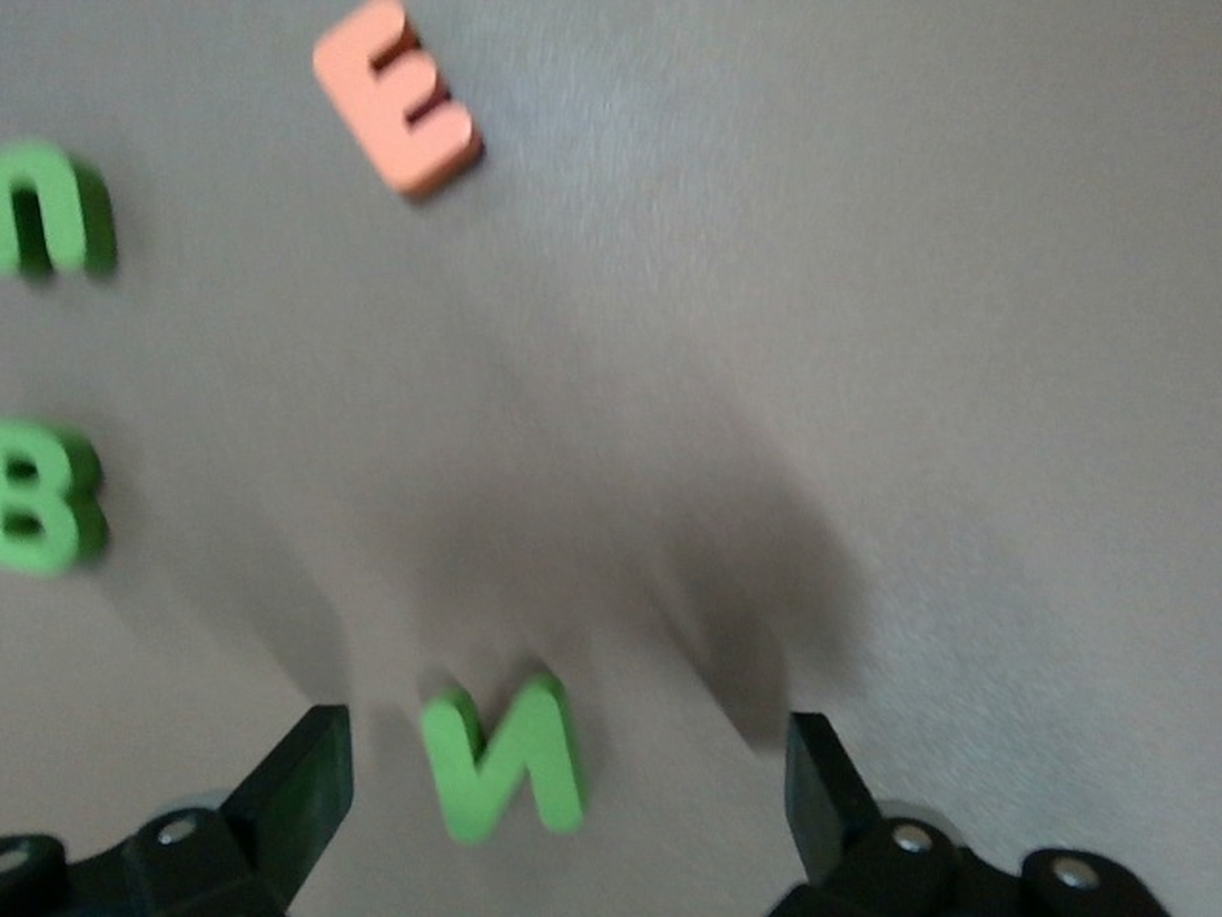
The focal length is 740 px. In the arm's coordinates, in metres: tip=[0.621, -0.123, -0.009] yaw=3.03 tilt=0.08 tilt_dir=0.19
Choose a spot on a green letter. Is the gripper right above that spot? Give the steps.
Green letter: at (531, 746)
Going straight down, the gripper lands at: (570, 746)
Error right in the picture ≈ -0.007 m
Error up in the picture ≈ 0.005 m
Picture right, in the arm's axes = (cos(yaw), sin(yaw)) = (cos(3.03), sin(3.03)) = (-0.994, 0.111)
Picture up, in the arm's axes = (-sin(yaw), cos(yaw)) = (-0.111, -0.994)
Move = error right * picture right + error up * picture up = -0.007 * (-0.994, 0.111) + 0.005 * (-0.111, -0.994) = (0.006, -0.006) m
Target = tip + move = (0.621, -0.123) + (0.006, -0.006) = (0.627, -0.129) m
Length of the move = sqrt(0.006^2 + (-0.006)^2) = 0.008 m
Lined up (within 0.02 m)? 0.008 < 0.02, so yes
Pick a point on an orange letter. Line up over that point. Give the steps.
Orange letter: at (384, 85)
Going straight down, the gripper lands at: (570, 746)
Error right in the picture ≈ -0.031 m
Error up in the picture ≈ 0.137 m
Picture right, in the arm's axes = (cos(yaw), sin(yaw)) = (cos(3.03), sin(3.03)) = (-0.994, 0.111)
Picture up, in the arm's axes = (-sin(yaw), cos(yaw)) = (-0.111, -0.994)
Move = error right * picture right + error up * picture up = -0.031 * (-0.994, 0.111) + 0.137 * (-0.111, -0.994) = (0.016, -0.140) m
Target = tip + move = (0.621, -0.123) + (0.016, -0.140) = (0.637, -0.263) m
Length of the move = sqrt(0.016^2 + (-0.140)^2) = 0.141 m
Lined up before the move (within 0.02 m)? 0.141 >= 0.02, so no
